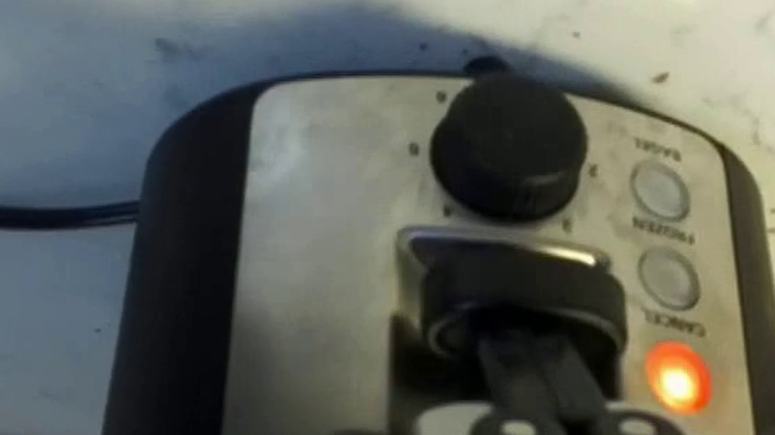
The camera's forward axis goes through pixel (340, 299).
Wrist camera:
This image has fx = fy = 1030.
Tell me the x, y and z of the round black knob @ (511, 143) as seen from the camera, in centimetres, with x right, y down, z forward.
[3.2, -2.9, 18.8]

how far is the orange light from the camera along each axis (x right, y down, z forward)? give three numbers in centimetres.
[6.2, 1.5, 18.7]

